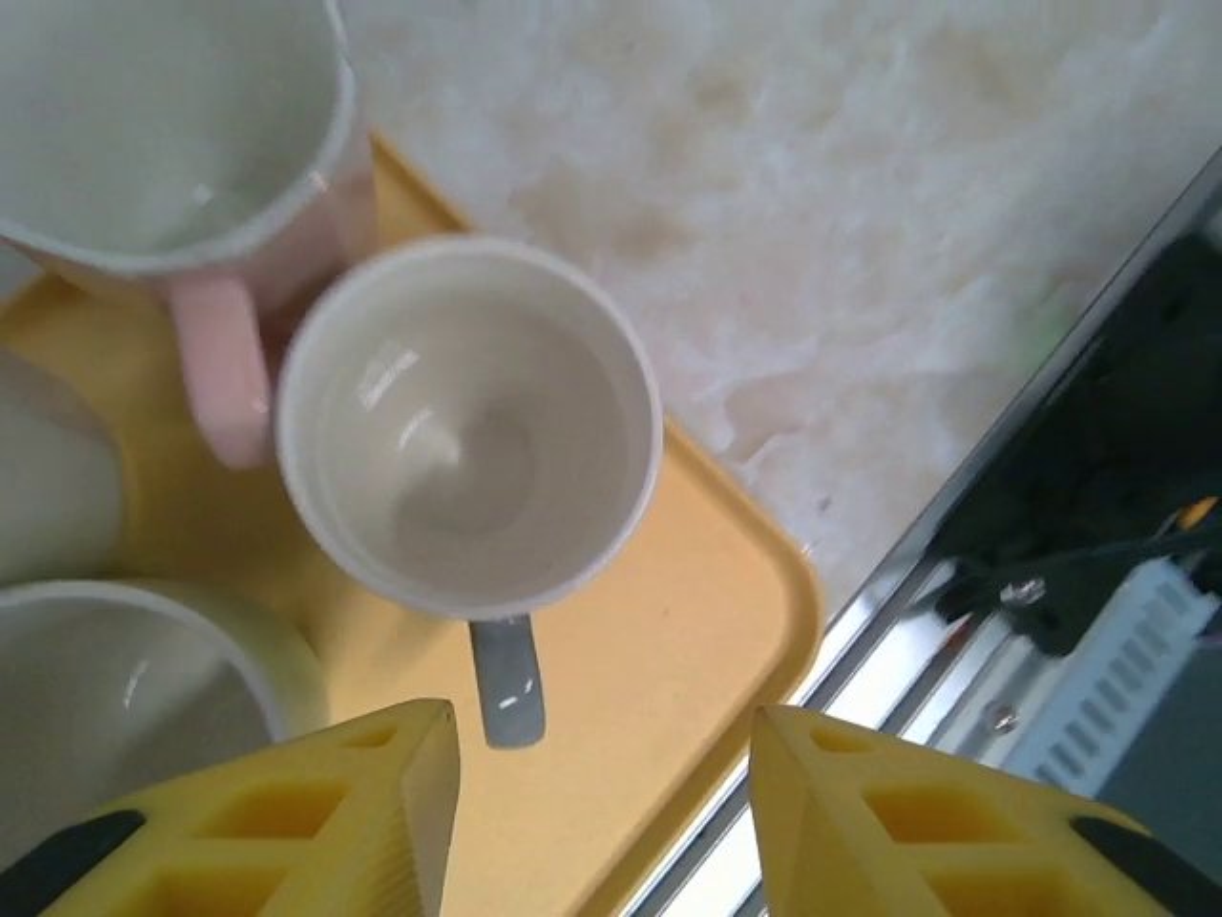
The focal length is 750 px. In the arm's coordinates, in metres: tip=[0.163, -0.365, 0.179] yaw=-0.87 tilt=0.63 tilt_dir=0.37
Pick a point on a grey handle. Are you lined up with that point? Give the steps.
Grey handle: pixel (508, 684)
Going straight down, the gripper lands at: (521, 663)
Error right in the image: about -0.002 m
Error up in the image: about -0.004 m
Image right, in the arm's axes = (cos(yaw), sin(yaw)) = (cos(-0.87), sin(-0.87)) = (0.645, -0.764)
Image up, in the arm's axes = (-sin(yaw), cos(yaw)) = (0.764, 0.645)
Move = error right * image right + error up * image up = -0.002 * (0.645, -0.764) + (-0.004) * (0.764, 0.645) = (-0.004, -0.001) m
Goal = tip + move = (0.163, -0.365) + (-0.004, -0.001) = (0.159, -0.366) m
Distance to move = sqrt((-0.004)^2 + (-0.001)^2) = 0.004 m
Lined up (within 0.02 m)? 0.004 < 0.02, so yes
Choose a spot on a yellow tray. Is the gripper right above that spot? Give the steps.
Yellow tray: pixel (705, 631)
Going straight down, the gripper lands at: (521, 663)
Error right in the image: about 0.076 m
Error up in the image: about 0.000 m
Image right, in the arm's axes = (cos(yaw), sin(yaw)) = (cos(-0.87), sin(-0.87)) = (0.645, -0.764)
Image up, in the arm's axes = (-sin(yaw), cos(yaw)) = (0.764, 0.645)
Move = error right * image right + error up * image up = 0.076 * (0.645, -0.764) + 0.000 * (0.764, 0.645) = (0.049, -0.058) m
Goal = tip + move = (0.163, -0.365) + (0.049, -0.058) = (0.212, -0.423) m
Distance to move = sqrt(0.049^2 + (-0.058)^2) = 0.076 m
Lined up (within 0.02 m)? 0.076 >= 0.02, so no
